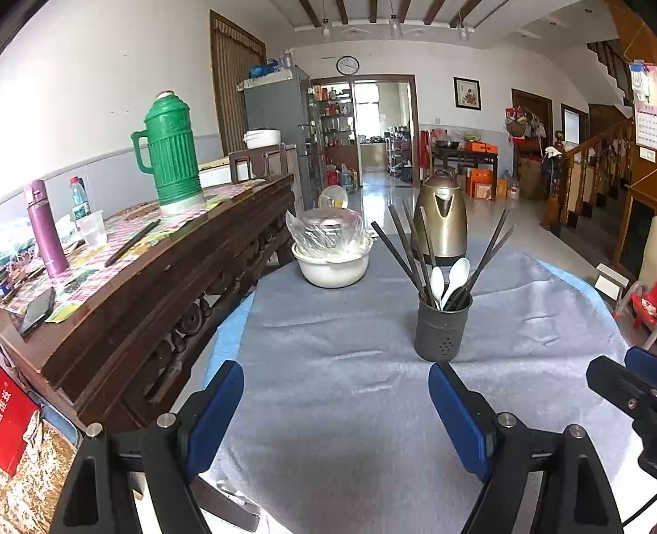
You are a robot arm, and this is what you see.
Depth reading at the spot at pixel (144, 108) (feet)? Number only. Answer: 4.0
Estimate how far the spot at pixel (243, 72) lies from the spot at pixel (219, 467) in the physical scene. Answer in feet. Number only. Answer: 11.2
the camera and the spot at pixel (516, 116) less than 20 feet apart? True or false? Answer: true
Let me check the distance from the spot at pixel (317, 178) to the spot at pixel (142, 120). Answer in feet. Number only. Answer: 7.5
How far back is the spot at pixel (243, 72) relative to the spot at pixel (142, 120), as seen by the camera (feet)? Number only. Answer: 4.0
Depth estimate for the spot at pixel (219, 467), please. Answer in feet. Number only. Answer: 0.8
